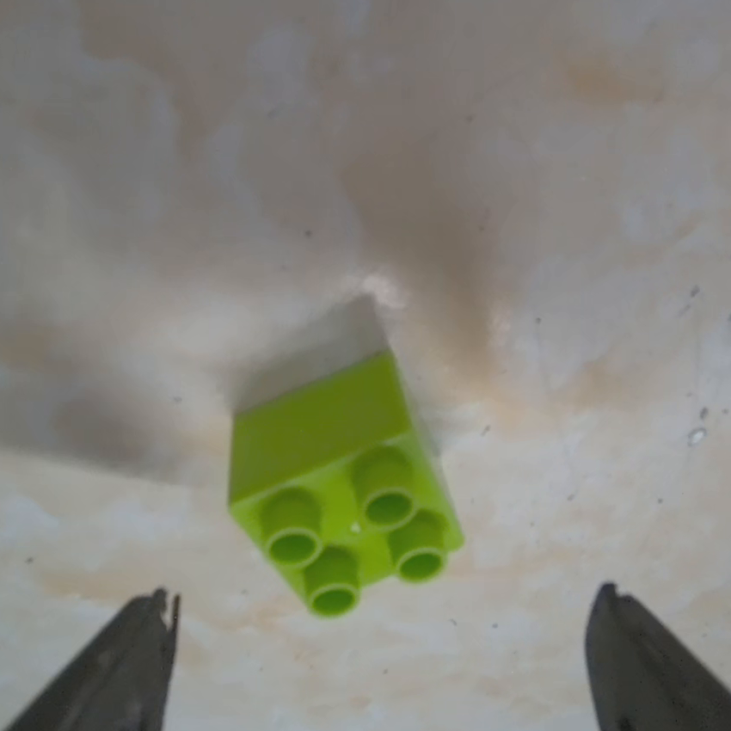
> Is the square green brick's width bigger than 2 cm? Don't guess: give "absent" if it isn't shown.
Yes
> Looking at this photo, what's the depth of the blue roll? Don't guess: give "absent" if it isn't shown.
absent
